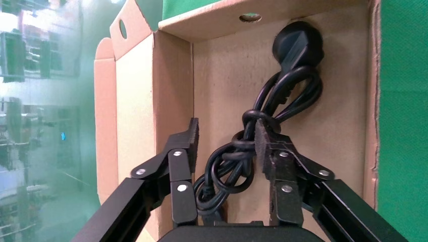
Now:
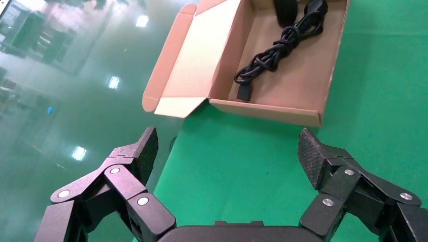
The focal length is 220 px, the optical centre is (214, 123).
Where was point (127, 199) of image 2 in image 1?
on the gripper
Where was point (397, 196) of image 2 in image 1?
on the gripper
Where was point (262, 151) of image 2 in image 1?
out of view
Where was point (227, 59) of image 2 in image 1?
hidden
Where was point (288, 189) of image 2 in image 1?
out of view
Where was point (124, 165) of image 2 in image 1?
on the gripper
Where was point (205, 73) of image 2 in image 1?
hidden
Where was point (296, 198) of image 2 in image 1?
out of view
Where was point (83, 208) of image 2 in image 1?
on the gripper
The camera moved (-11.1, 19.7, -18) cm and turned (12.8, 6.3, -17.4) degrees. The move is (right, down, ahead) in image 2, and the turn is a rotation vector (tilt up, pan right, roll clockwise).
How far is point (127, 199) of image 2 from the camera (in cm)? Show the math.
Same point in image 1: it moves with the camera, so can't triangulate
Estimated depth: about 8.8 cm
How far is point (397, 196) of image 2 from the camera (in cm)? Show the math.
Same point in image 1: it moves with the camera, so can't triangulate
Estimated depth: about 9.1 cm
